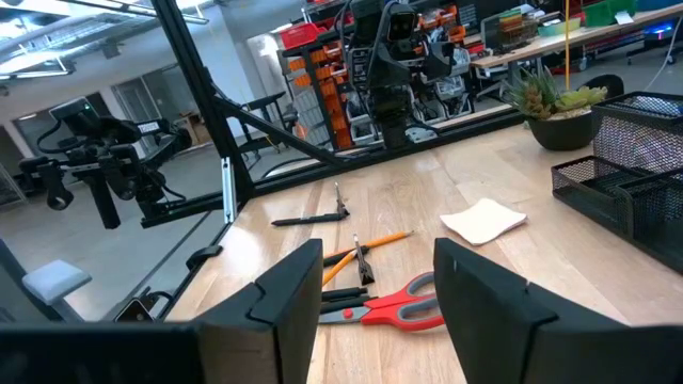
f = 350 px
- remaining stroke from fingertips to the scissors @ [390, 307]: 17 centimetres
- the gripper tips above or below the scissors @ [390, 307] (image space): above
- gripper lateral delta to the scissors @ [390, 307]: 3 centimetres to the right
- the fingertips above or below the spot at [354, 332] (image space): above
